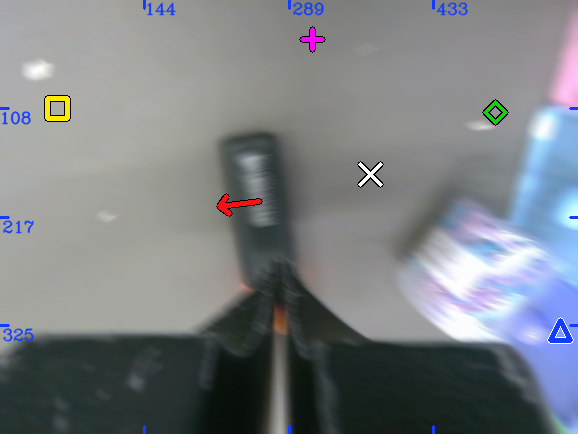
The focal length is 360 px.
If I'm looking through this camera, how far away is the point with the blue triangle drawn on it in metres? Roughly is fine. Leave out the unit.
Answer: 0.18
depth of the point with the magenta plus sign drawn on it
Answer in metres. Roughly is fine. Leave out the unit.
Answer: 0.14
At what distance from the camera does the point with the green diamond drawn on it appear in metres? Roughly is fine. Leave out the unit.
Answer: 0.16
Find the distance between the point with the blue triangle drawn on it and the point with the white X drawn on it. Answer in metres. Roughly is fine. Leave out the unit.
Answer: 0.12
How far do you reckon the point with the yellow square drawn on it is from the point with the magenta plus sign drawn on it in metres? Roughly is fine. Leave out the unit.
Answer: 0.10
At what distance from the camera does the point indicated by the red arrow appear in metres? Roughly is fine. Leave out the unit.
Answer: 0.17
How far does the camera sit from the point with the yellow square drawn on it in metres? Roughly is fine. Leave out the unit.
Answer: 0.13
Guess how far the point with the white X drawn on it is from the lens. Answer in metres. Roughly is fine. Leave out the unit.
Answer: 0.17
